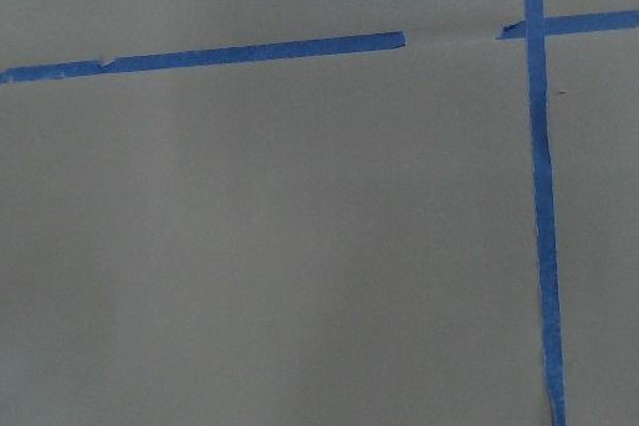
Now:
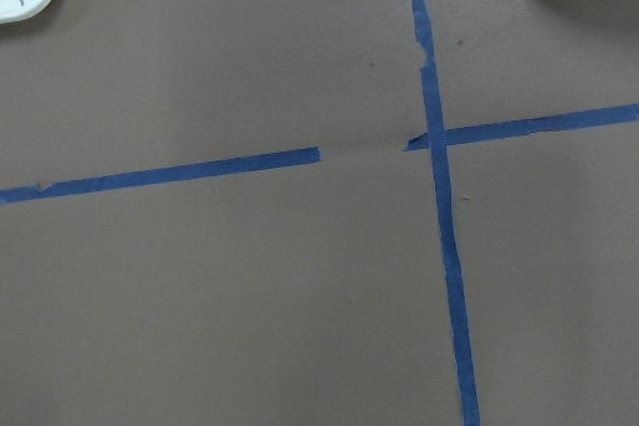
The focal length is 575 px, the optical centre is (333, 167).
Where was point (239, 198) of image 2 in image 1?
[315, 82]
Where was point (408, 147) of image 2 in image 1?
[502, 35]
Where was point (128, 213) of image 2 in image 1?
[195, 92]
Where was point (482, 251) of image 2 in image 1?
[576, 148]
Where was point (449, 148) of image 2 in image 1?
[547, 38]
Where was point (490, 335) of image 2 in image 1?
[577, 236]
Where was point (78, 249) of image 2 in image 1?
[141, 127]
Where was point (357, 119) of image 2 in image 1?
[448, 3]
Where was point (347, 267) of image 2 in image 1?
[427, 159]
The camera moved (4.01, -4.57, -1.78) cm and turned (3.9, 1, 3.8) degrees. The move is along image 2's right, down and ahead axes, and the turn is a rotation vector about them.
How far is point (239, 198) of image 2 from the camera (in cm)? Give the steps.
In image 1: (315, 82)
Lens distortion: small
Corrected for the turn = (315, 82) rotated by (-3.9, -1, -3.8) degrees = (301, 123)
Parallax in y = 123 - 198 = -75 px
Pixels from centre = 123 - 167 = -44 px
Depth = (focal length * move down - pixels from centre * move ahead) / parallax = (575 * (-4.57) - (-44) * (-1.78)) / (-75) = (-2627.75 - 78.32) / (-75) = -2706.07 / (-75) = 36.1 cm
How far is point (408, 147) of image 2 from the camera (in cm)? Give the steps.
In image 1: (502, 35)
Lens distortion: small
Corrected for the turn = (502, 35) rotated by (-3.9, -1, -3.8) degrees = (481, 66)
Parallax in y = 66 - 147 = -81 px
Pixels from centre = 66 - 167 = -101 px
Depth = (focal length * move down - pixels from centre * move ahead) / parallax = (575 * (-4.57) - (-101) * (-1.78)) / (-81) = (-2627.75 - 179.78) / (-81) = -2807.53 / (-81) = 34.7 cm
